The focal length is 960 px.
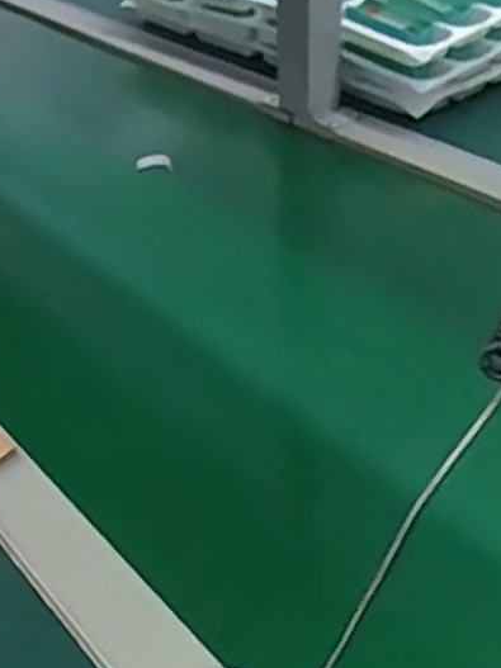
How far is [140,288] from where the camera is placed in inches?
47.95

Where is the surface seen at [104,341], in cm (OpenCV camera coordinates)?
(-19.6, 1.0, 127.6)

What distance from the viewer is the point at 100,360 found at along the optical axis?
4.217ft

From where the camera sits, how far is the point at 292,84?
84.0 cm

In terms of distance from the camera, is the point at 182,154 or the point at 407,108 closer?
the point at 407,108

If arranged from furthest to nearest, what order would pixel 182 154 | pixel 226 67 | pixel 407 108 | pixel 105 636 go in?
pixel 182 154
pixel 226 67
pixel 407 108
pixel 105 636

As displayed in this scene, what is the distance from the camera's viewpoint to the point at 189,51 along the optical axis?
3.494ft

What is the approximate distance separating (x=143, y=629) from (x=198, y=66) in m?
0.71

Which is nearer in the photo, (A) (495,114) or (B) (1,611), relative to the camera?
(B) (1,611)

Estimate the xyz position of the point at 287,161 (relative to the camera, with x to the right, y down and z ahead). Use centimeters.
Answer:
(3.6, -17.6, 99.3)

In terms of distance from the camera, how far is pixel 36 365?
1.25 m

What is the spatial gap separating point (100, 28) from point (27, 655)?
0.88 m

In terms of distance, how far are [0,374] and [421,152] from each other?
0.66m

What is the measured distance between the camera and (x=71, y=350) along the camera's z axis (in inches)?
50.22

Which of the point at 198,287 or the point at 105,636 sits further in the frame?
the point at 198,287

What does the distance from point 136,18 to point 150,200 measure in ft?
0.78

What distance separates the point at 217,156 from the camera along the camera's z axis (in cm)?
111.7

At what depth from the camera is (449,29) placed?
2.612ft

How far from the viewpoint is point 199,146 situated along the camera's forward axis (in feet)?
3.72

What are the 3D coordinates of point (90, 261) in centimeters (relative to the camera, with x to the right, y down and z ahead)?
(-21.4, -9.7, 126.8)

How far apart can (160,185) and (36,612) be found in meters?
0.86

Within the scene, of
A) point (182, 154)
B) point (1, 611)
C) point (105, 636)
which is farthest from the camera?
point (182, 154)

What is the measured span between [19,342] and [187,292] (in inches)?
10.05
